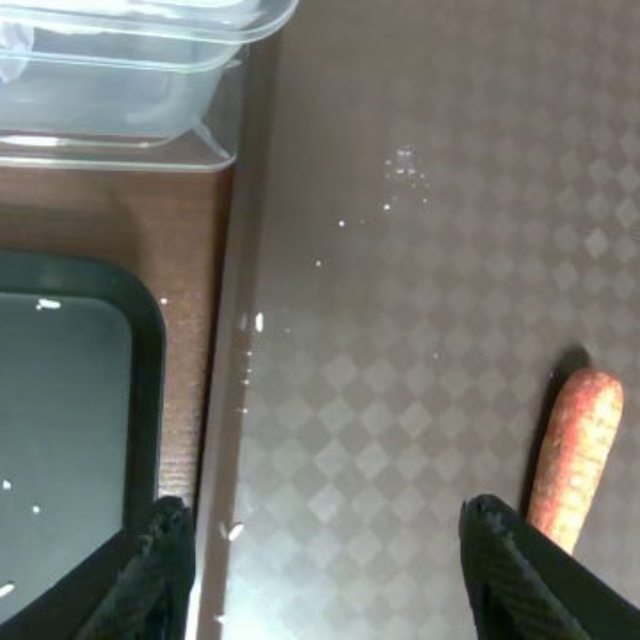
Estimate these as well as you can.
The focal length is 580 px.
Prompt: Distance of the carrot-like stick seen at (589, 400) from the gripper fingertips (centimetres)? Leave out the unit.
Response: 18.8

